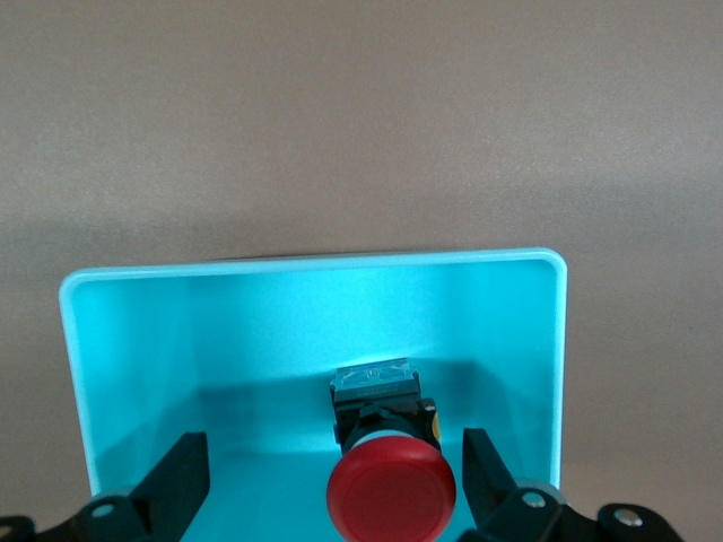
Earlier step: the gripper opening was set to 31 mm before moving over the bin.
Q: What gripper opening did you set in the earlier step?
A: The gripper opening was set to 31 mm.
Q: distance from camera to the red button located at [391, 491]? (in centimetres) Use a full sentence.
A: The red button located at [391, 491] lies at roughly 12cm from the camera.
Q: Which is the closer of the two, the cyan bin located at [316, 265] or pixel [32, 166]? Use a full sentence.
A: Depth-wise, of the cyan bin located at [316, 265] and pixel [32, 166], the nearer is the cyan bin located at [316, 265].
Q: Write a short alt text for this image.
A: Black gripper fingers on either side of a red push button over a cyan bin.
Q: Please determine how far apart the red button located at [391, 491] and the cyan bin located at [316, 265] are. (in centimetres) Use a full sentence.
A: Going straight from the red button located at [391, 491] to the cyan bin located at [316, 265] covers 7cm.
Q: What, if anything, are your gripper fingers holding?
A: Nothing that I can see.
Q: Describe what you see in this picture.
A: A red mushroom-shaped push button with a black body is in a bright cyan bin on a plain grey-brown surface, with two black gripper fingers at the bottom edge of the view.
